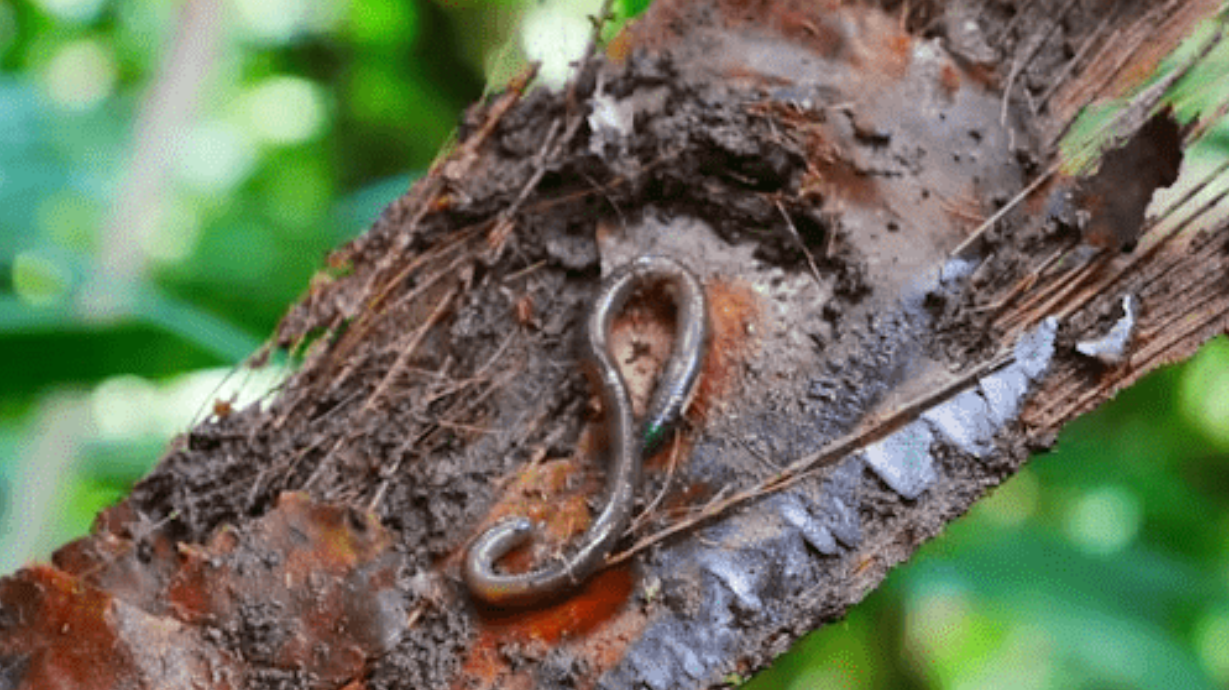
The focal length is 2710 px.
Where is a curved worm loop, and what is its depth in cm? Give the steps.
Position in the image: (616, 438)
Endpoints: (518, 607), (691, 270)
Size in the image = √((691 - 518)² + (607 - 270)²) = 379 px
Physical size ≈ 4.5 cm
Distance from the camera = focal length · physical size / size in the image = 2710 · 4.5 / 379 = 32.2 cm
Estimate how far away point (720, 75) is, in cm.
34.6
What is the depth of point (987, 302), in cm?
32.6
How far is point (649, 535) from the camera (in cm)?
31.2
